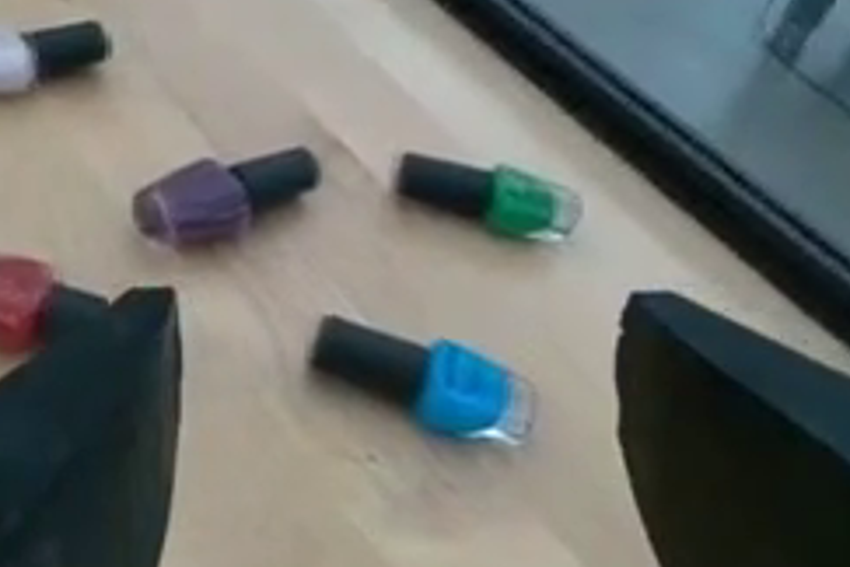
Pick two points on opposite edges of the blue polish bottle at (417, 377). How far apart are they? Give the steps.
Physical size: about 6.0 cm
Edge pixels: (316, 344), (529, 415)
Size in the image = sqrt((529 - 316)^2 + (415 - 344)^2) = 225 px
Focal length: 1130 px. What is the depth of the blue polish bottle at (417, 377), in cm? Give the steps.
Distance from the camera = focal length * physical size / size in the image = 1130 * 6.0 / 225 = 30.1 cm
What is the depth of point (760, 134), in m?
2.300
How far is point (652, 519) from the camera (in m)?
0.096
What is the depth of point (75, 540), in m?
0.072
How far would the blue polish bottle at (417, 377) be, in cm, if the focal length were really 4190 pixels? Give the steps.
Distance from the camera = focal length * physical size / size in the image = 4190 * 6.0 / 225 = 111.7 cm
